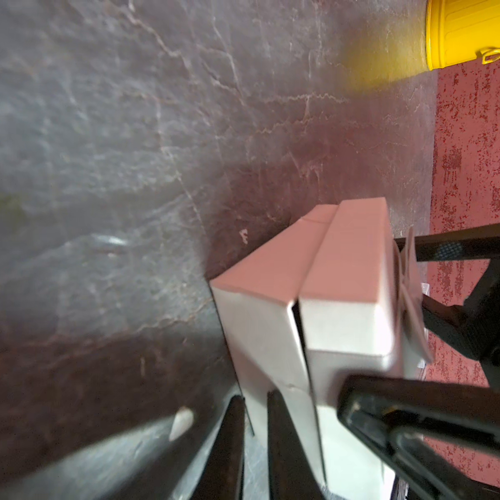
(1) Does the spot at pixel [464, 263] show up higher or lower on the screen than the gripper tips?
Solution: higher
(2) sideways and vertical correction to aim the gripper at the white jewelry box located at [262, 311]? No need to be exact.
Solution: 1 mm right and 38 mm up
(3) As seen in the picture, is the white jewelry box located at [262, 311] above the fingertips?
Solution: yes
